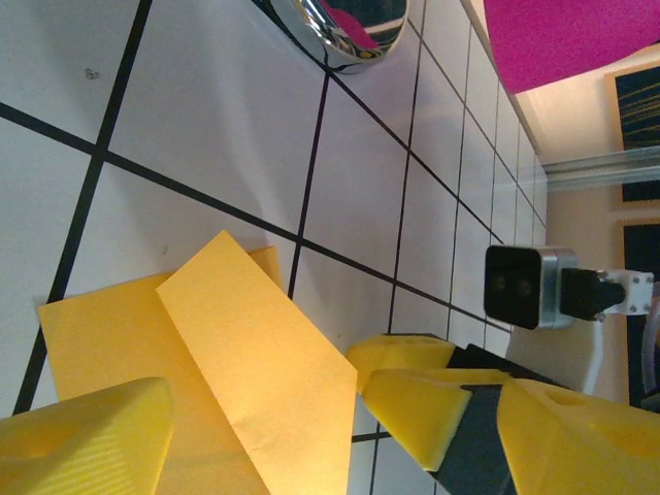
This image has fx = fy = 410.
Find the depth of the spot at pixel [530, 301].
~19.5 centimeters.
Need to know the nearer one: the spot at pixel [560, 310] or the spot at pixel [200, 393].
The spot at pixel [200, 393].
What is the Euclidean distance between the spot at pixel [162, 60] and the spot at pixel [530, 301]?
~19.1 centimeters.
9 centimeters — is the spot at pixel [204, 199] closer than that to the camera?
No.
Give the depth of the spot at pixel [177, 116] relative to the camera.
~15.5 centimeters.
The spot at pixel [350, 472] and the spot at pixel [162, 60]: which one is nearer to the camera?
The spot at pixel [162, 60].
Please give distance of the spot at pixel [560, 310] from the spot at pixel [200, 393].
~16.4 centimeters.
